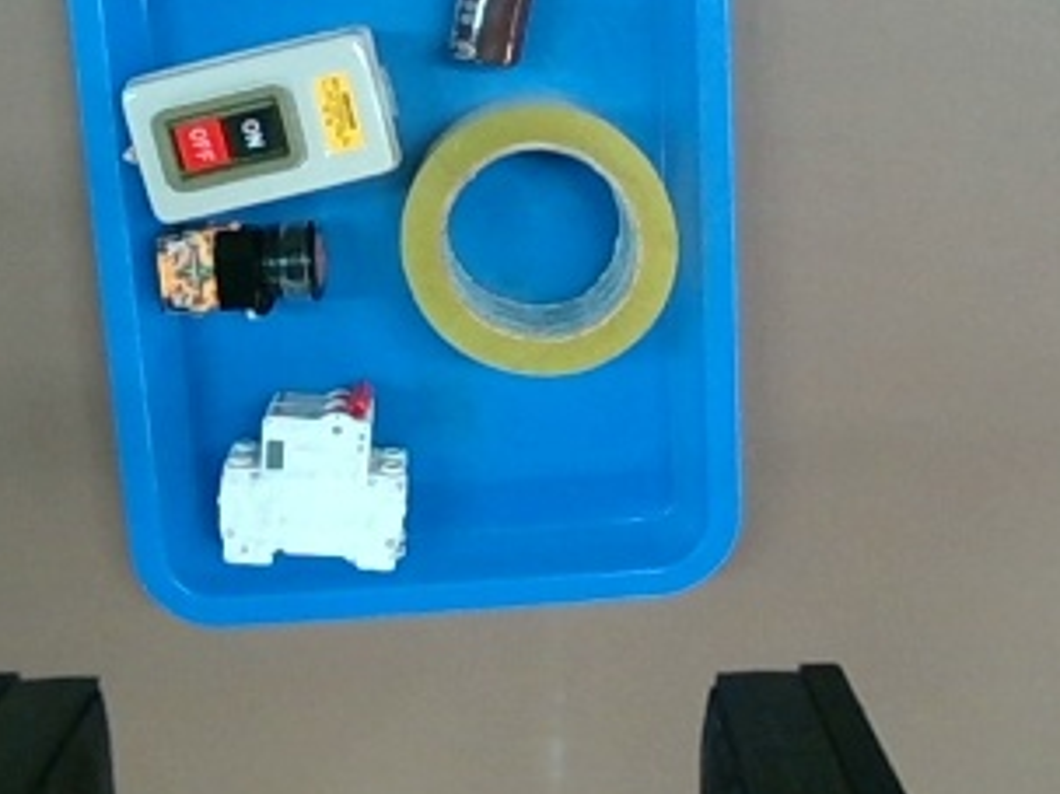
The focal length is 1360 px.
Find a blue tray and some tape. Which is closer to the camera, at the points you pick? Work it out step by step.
Blue tray: pixel (578, 487), depth ≈ 61.7 cm
Tape: pixel (589, 330), depth ≈ 55.0 cm
Compare the depths: 55.0 < 61.7
Closer: tape
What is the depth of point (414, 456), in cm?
61.0
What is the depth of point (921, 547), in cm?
62.7
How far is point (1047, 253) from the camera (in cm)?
60.2
